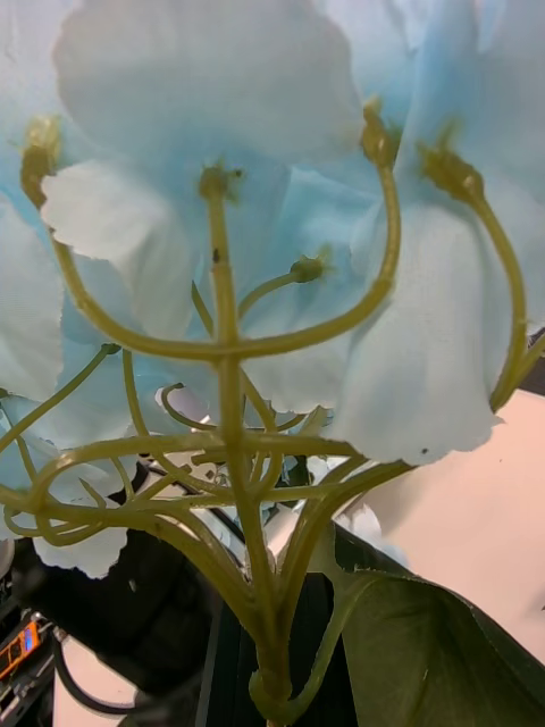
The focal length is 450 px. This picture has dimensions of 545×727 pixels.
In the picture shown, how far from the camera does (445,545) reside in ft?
1.536

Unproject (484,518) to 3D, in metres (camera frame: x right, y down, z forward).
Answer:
(0.230, 0.162, 0.468)

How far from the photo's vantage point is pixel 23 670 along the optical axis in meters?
1.625

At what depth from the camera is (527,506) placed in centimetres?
45.2

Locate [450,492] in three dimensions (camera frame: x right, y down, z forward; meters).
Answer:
(0.213, 0.148, 0.516)

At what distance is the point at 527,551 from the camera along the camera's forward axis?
418mm

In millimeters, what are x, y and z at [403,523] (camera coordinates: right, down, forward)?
(160, 185, 519)

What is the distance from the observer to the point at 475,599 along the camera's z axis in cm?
41.2

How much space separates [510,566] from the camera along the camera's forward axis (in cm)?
41.7

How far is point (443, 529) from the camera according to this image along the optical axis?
48.5 cm

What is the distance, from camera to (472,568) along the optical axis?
435 millimetres

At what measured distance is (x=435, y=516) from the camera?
50.3 cm
